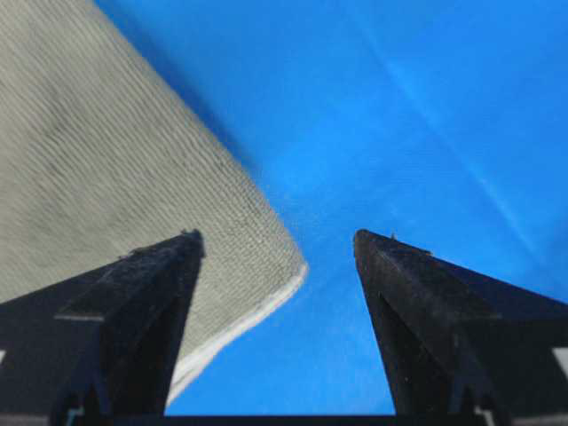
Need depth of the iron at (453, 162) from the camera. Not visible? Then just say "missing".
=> missing
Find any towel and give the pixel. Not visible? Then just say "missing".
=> (106, 160)
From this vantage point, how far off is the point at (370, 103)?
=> Around 27.1 cm
